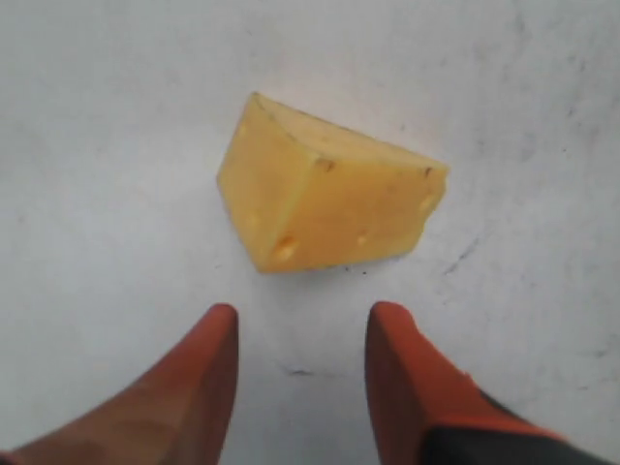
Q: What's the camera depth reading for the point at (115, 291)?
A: 175 millimeters
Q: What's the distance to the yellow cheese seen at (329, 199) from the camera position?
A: 120 millimeters
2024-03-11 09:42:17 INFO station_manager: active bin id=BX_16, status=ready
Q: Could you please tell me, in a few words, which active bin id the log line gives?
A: The bin id is BX_16.
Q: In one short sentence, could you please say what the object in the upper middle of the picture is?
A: It is a yellow wedge that looks like a piece of cheese.
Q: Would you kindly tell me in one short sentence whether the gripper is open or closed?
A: The gripper is open.
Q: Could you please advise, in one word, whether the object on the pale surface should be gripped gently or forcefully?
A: Gently
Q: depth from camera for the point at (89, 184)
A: 159 millimeters
